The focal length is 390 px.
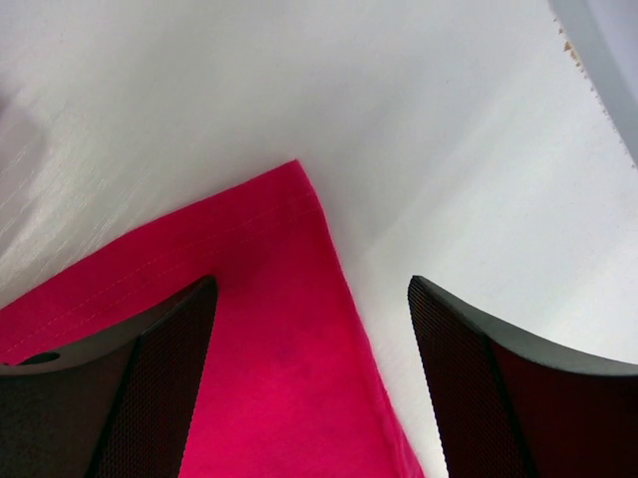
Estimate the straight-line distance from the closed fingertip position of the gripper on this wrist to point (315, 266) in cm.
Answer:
1.5

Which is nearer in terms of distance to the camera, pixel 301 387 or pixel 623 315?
pixel 301 387

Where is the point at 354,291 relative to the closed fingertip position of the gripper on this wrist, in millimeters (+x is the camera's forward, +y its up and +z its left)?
(24, -4, -19)

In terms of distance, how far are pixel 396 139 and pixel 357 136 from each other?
0.017 m

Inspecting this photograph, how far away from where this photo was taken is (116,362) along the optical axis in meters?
0.079

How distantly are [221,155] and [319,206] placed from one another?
0.042 metres

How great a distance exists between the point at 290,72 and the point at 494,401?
12.1 cm

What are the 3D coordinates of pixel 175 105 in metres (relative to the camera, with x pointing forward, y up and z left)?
(0.132, 0.046, 0.049)

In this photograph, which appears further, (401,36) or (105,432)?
(401,36)

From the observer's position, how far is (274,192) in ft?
0.489

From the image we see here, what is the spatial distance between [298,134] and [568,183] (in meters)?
0.138

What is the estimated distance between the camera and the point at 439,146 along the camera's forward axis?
0.165 metres

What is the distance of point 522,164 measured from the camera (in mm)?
180

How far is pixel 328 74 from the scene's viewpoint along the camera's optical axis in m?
0.144

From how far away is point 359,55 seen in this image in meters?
0.145

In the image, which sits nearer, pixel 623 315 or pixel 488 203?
pixel 488 203

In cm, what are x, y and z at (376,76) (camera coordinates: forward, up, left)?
(14.9, 6.3, -2.2)

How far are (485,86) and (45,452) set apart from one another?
182 millimetres

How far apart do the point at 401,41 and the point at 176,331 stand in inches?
5.12

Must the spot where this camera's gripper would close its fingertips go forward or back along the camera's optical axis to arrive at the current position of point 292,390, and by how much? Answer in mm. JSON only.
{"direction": "forward", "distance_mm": 27}

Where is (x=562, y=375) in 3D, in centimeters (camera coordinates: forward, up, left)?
(6.2, -2.1, -3.9)

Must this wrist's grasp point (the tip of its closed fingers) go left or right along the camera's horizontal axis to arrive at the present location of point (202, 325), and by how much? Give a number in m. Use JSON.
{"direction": "left", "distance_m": 0.038}

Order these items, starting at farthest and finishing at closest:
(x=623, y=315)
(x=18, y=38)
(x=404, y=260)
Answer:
(x=623, y=315)
(x=404, y=260)
(x=18, y=38)

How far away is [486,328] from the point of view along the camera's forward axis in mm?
97

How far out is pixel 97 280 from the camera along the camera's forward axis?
14.0 centimetres

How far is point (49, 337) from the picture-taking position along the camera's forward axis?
0.459 feet

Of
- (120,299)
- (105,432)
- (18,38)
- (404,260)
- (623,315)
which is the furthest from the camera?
(623,315)
